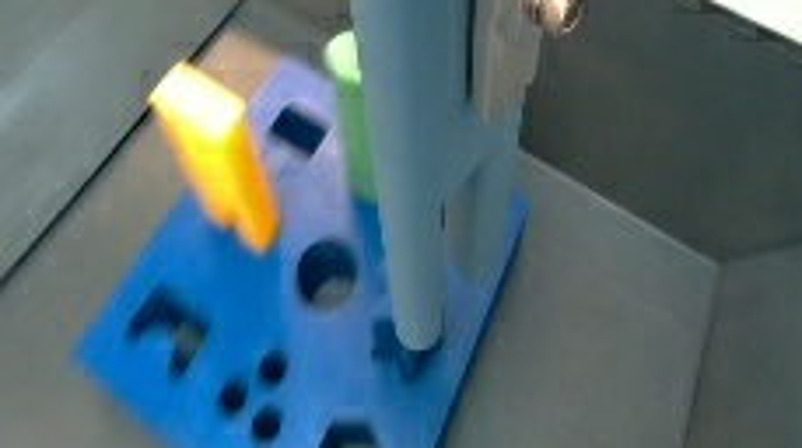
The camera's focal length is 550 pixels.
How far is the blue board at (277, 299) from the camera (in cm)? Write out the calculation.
Physical span ≈ 22.7 cm
Endpoints: (164, 224), (450, 414)
Span in pixels = sqrt((450 - 164)^2 + (414 - 224)^2) = 343 px
Distance = focal length * physical span / span in pixels = 550 * 22.7 / 343 = 36.4 cm
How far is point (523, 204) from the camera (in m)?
0.406
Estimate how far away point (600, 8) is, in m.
0.400
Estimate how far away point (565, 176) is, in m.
0.477
